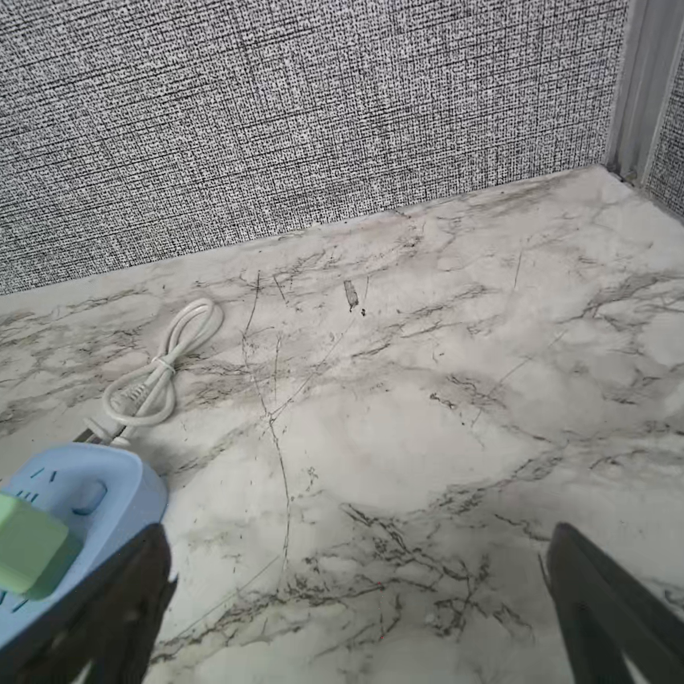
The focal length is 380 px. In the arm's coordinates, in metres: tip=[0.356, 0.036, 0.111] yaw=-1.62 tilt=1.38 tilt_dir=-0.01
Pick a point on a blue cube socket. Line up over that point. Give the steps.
Blue cube socket: at (94, 485)
Where the gripper would land: (410, 665)
Gap right in the image ~ -0.166 m
Gap up in the image ~ 0.076 m
Image right, in the arm's axes = (cos(yaw), sin(yaw)) = (cos(-1.62), sin(-1.62)) = (-0.049, -0.999)
Image up, in the arm's axes = (-sin(yaw), cos(yaw)) = (0.999, -0.049)
Move = gap right * image right + gap up * image up = -0.166 * (-0.049, -0.999) + 0.076 * (0.999, -0.049) = (0.084, 0.162) m
Target = tip + move = (0.356, 0.036) + (0.084, 0.162) = (0.440, 0.198) m
Length of the move = sqrt(0.084**2 + 0.162**2) = 0.182 m
Lined up before moving (within 0.02 m)? 0.182 >= 0.02, so no
